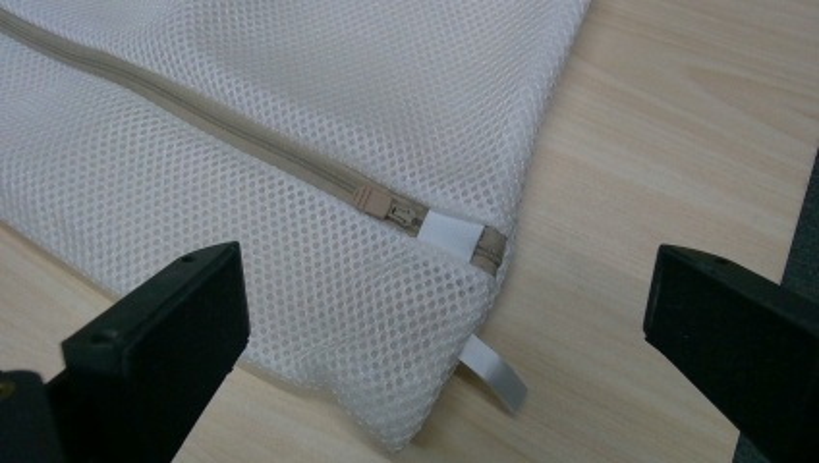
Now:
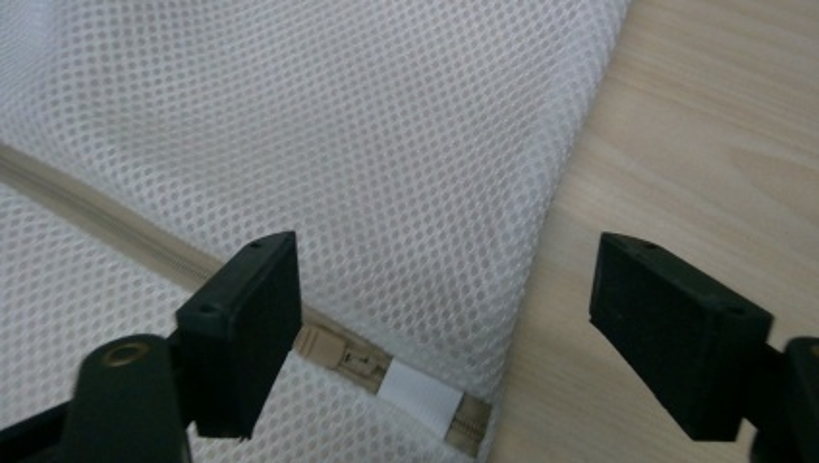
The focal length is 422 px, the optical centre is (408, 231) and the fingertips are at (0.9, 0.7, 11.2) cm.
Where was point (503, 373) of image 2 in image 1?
[515, 216]
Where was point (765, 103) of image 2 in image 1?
[715, 35]
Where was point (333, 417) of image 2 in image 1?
[382, 252]
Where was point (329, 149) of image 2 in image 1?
[378, 70]
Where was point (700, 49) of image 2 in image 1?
out of view
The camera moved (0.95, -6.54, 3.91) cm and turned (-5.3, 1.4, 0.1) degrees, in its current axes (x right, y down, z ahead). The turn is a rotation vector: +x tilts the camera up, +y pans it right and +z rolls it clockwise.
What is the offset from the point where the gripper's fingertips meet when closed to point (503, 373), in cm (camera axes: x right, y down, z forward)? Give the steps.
In image 1: (515, 216)
Lens distortion: small
With the camera's turn undone = (515, 216) rotated by (5.3, -1.4, -0.1) degrees = (505, 177)
Shift in y = 177 − 373 = -196 px
Pixels from centre = 177 − 231 = -54 px
Depth = (focal length × move down − pixels from centre × move ahead) / shift = (422 × (-6.54) − (-54) × 3.91) / (-196) = (-2759.88 − (-211.14)) / (-196) = -2548.74 / (-196) = 13.0 cm
Right of the camera = (x − centre x) × depth / focal length = (503 − 408) × 13.0 / 422 = 2.9 cm
Down from the camera = (y − centre y) × depth / focal length = (373 − 231) × 13.0 / 422 = 4.4 cm
From the fingertips = (right, down, depth) − fingertips = (2.9, 4.4, 13.0) − (0.9, 0.7, 11.2) = (2.0, 3.7, 1.8) cm
Between the fingers? no
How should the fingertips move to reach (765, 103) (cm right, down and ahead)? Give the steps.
In image 1: (715, 35)
Lens distortion: small
With the camera's turn undone = (715, 35) rotated by (5.3, -1.4, -0.1) degrees = (714, -11)
Shift in y = -11 − 103 = -114 px
Pixels from centre = -11 − 231 = -242 px
Depth = (focal length × move down − pixels from centre × move ahead) / shift = (422 × (-6.54) − (-242) × 3.91) / (-114) = (-2759.88 − (-946.22)) / (-114) = -1813.66 / (-114) = 15.9 cm
Right of the camera ≈ 13.6 cm
Down from the camera ≈ -4.9 cm
From the fingertips = (right, down, depth) − fingertips = (13.6, -4.9, 15.9) − (0.9, 0.7, 11.2) = (12.7, -5.6, 4.7) cm
Between the fingers? no
